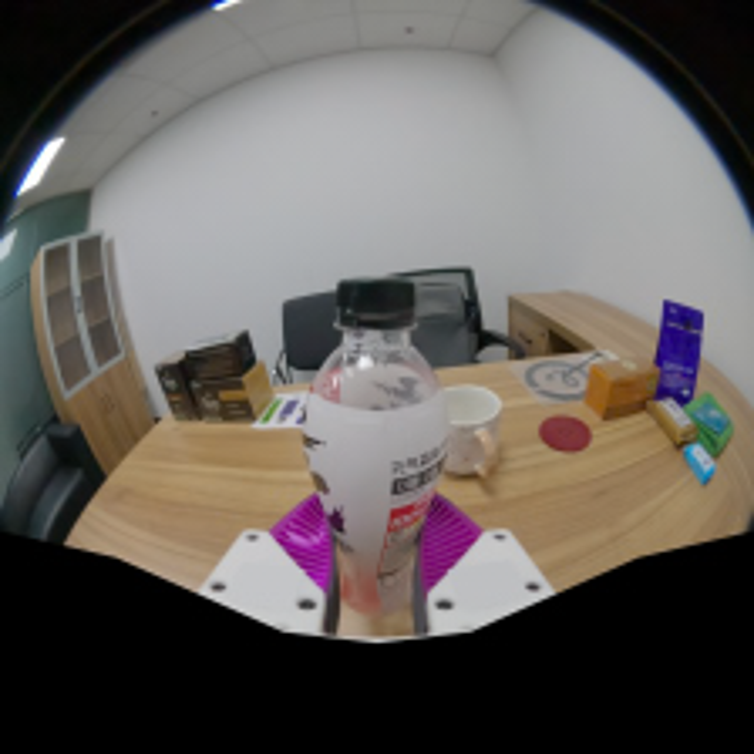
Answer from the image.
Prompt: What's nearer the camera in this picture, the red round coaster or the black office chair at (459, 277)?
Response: The red round coaster.

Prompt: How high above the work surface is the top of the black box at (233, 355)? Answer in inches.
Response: 6.5 in.

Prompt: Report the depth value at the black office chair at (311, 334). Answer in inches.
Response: 58.2 in.

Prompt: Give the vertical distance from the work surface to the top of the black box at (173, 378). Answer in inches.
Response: 5.9 in.

